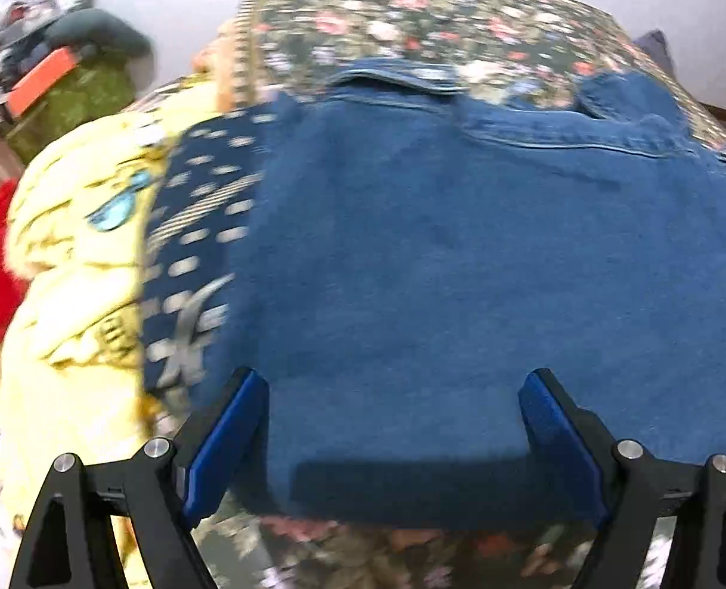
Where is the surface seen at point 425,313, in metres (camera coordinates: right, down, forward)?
(0.022, 0.007, 0.130)

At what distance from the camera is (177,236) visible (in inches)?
5.79

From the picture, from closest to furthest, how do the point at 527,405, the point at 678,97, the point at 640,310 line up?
the point at 527,405 < the point at 640,310 < the point at 678,97

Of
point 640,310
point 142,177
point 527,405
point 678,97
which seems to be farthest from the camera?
point 678,97

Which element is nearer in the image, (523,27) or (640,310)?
(640,310)

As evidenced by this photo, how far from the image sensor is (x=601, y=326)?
0.125m

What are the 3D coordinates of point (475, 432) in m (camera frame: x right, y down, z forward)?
(0.035, 0.044, 0.106)

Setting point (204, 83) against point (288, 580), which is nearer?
point (288, 580)

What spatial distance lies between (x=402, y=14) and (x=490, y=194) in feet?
1.421

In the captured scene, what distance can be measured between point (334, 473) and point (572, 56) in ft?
1.551

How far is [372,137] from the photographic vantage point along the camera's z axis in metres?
0.144

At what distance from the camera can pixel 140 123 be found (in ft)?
1.022

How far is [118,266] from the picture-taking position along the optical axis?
248 millimetres

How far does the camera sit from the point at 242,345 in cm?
12.1

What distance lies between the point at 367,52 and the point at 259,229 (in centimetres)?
36.9

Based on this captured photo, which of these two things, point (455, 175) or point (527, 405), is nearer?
point (527, 405)

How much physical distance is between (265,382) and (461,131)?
139mm

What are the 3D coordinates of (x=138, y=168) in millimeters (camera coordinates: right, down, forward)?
(-204, -109, 270)

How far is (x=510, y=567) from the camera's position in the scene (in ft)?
0.383

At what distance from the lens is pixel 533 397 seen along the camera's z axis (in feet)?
0.320

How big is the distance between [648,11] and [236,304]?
67.73 inches

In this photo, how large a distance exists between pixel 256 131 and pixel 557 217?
181mm

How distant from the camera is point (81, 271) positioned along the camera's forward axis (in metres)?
0.244
